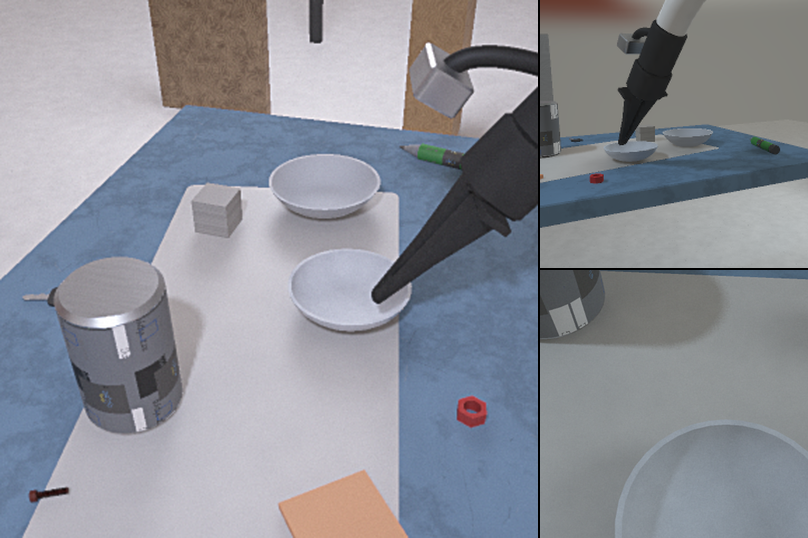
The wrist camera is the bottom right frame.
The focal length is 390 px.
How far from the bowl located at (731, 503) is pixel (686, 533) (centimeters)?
Best guess: 2.8 centimeters.
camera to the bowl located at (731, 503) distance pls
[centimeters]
19.9 centimeters from the camera.
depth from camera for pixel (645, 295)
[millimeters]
Maybe 286 millimeters.
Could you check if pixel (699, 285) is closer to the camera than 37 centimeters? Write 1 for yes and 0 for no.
1
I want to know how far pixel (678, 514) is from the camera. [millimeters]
It's roughly 197 millimeters from the lens.
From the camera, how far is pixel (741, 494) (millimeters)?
I'd estimate 201 millimeters.
